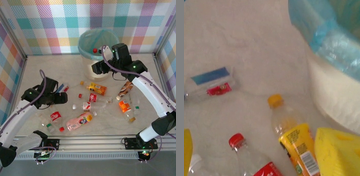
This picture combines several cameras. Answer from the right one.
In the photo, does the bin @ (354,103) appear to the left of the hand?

Nope.

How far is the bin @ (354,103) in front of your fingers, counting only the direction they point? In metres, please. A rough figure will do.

0.12 metres.

